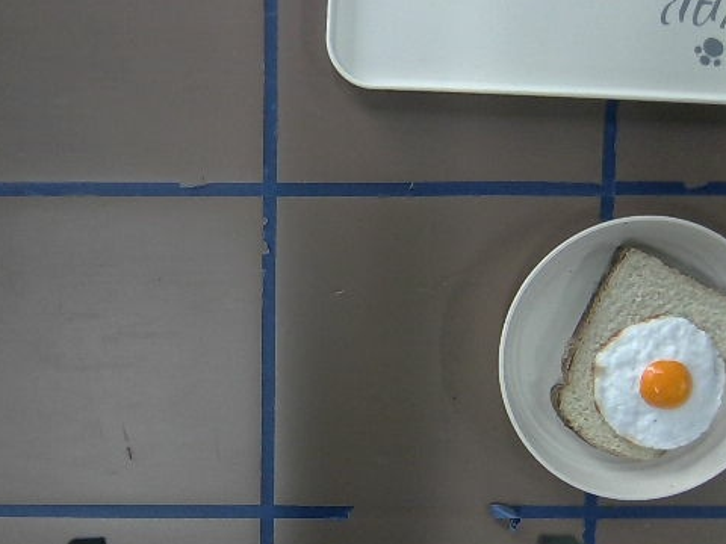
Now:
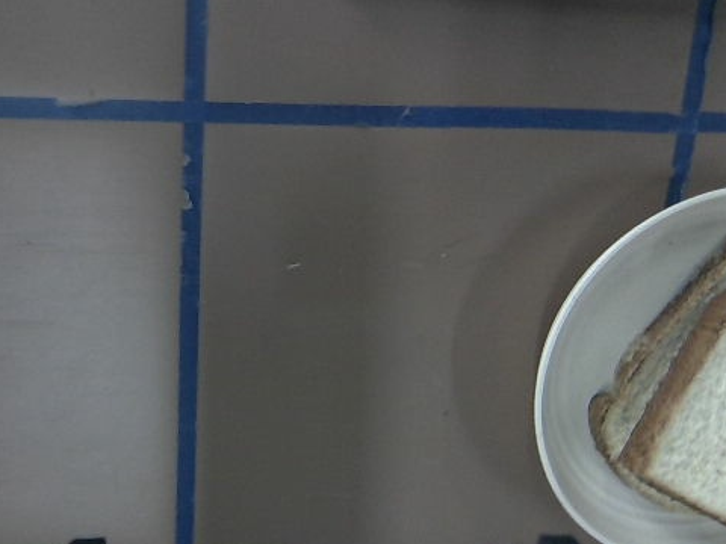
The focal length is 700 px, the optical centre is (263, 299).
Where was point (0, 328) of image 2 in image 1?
[139, 339]
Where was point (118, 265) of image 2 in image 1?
[220, 293]
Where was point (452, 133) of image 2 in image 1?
[444, 199]
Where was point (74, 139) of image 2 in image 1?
[193, 210]
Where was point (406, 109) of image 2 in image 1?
[411, 184]
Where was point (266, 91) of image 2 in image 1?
[318, 175]
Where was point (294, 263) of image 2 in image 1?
[340, 290]
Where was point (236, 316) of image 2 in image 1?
[301, 328]
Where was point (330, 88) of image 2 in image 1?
[360, 172]
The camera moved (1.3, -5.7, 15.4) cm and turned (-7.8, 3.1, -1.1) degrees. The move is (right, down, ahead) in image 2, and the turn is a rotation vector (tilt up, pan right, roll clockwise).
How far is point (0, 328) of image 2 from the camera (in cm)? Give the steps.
Match in image 1: (139, 339)
Lens distortion: small
Corrected for the turn = (139, 339) rotated by (7.8, -3.1, 1.1) degrees = (99, 241)
Shift in x = 99 - 0 = 99 px
Pixels from centre = 99 - 263 = -164 px
Depth = (focal length · move right - pixels from centre · move ahead) / shift = (700 · 1.3 - (-164) · 15.4) / 99 = (910 - (-2525.6)) / 99 = 3435.6 / 99 = 34.7 cm
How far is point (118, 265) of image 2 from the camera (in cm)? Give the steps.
Match in image 1: (220, 293)
Lens distortion: small
Corrected for the turn = (220, 293) rotated by (7.8, -3.1, 1.1) degrees = (182, 196)
Shift in y = 196 - 265 = -69 px
Pixels from centre = 196 - 299 = -103 px
Depth = (focal length · move down - pixels from centre · move ahead) / shift = (700 · (-5.7) - (-103) · 15.4) / (-69) = (-3990 - (-1586.2)) / (-69) = -2403.8 / (-69) = 34.8 cm
